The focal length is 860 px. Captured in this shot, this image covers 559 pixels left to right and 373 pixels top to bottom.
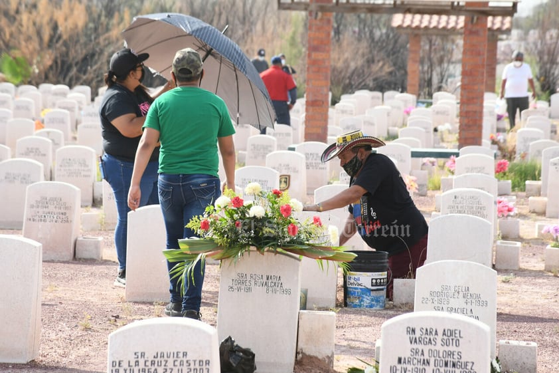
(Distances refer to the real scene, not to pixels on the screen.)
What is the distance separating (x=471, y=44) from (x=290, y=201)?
9.80m

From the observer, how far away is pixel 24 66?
28312 millimetres

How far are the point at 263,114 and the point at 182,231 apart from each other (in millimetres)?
1625

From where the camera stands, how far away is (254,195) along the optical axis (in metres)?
5.35

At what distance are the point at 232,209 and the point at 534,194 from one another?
29.8ft

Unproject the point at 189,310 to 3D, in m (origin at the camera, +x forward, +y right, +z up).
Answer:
(5.58, -0.59, -0.81)

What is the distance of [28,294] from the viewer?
5.18 meters

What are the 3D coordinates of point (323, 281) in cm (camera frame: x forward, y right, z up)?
(704, 36, -78)

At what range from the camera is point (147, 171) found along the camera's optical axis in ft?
22.4

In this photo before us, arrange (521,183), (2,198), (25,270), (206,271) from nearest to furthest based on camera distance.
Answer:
(25,270), (206,271), (2,198), (521,183)

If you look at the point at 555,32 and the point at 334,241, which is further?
the point at 555,32

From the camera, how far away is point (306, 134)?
14.4 m

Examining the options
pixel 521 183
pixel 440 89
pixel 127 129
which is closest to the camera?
pixel 127 129

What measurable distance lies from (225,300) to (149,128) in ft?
4.05

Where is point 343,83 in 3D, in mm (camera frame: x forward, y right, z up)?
(31141, 2333, 3747)

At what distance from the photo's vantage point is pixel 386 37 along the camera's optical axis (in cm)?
3541

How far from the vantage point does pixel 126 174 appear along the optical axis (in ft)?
22.2

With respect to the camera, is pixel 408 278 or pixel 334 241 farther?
pixel 408 278

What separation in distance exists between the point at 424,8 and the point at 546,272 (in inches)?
263

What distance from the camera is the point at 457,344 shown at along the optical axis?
4094 millimetres

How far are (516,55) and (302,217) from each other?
1392cm

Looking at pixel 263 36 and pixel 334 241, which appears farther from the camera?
pixel 263 36

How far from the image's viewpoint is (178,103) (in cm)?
549
